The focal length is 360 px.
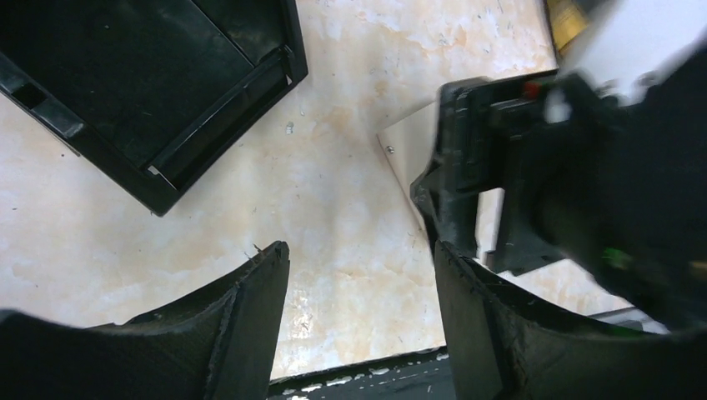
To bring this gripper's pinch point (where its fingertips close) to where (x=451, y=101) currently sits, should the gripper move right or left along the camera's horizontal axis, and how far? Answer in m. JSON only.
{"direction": "right", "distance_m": 0.038}

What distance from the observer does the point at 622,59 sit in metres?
0.135

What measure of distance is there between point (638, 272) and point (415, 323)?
192 mm

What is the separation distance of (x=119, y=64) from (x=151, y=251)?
104 mm

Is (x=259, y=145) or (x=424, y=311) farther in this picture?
(x=424, y=311)

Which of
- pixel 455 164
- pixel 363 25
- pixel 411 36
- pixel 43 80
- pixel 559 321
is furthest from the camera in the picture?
pixel 411 36

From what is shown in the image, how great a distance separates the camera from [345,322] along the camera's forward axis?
0.841ft

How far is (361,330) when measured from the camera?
10.32 inches

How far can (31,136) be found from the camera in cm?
17.6

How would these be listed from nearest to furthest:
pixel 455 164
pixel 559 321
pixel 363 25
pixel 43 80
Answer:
pixel 559 321 → pixel 455 164 → pixel 43 80 → pixel 363 25

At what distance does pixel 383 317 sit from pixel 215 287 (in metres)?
0.199

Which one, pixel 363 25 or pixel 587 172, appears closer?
pixel 587 172

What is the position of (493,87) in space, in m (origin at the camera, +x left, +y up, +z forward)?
(-0.054, 0.045, 0.143)

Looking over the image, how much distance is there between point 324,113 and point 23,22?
0.539 feet

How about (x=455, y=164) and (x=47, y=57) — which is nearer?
(x=455, y=164)

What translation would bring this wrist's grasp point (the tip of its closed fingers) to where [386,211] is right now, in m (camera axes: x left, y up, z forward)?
(-0.021, 0.011, 0.130)

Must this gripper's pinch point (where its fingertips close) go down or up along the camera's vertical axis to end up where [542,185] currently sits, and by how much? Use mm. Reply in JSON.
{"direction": "up", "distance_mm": 26}

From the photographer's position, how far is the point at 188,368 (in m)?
0.064

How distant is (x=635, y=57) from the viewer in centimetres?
13.4

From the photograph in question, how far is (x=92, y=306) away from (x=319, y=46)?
213 millimetres

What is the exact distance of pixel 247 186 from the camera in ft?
0.746

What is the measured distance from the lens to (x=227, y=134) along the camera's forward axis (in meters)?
0.190

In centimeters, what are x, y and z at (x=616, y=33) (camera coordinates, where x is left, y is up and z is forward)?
(-9.4, 6.1, 13.0)

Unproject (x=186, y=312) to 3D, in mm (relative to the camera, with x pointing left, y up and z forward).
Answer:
(36, -23, 74)

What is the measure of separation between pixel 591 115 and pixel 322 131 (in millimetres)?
167

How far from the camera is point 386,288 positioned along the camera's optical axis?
0.902 ft

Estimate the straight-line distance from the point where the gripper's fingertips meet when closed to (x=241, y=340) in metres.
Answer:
0.068
